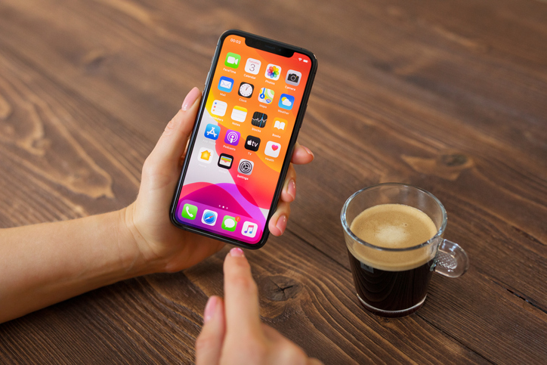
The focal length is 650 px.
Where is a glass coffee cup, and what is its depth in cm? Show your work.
Pixel: (397, 246)
Opposite edges: (387, 183), (407, 314)
Size in pixels = √((407 - 387)² + (314 - 183)²) = 133 px
Actual size ≈ 8.3 cm
Distance = focal length · actual size / size in pixels = 650 · 8.3 / 133 = 40.6 cm
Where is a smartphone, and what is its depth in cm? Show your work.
Pixel: (242, 139)
Opposite edges: (214, 237), (271, 39)
Size in pixels = √((271 - 214)² + (237 - 39)²) = 206 px
Actual size ≈ 14.0 cm
Distance = focal length · actual size / size in pixels = 650 · 14.0 / 206 = 44.2 cm
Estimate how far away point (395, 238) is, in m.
0.40
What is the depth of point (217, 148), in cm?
44.7
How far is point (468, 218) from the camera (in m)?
0.47
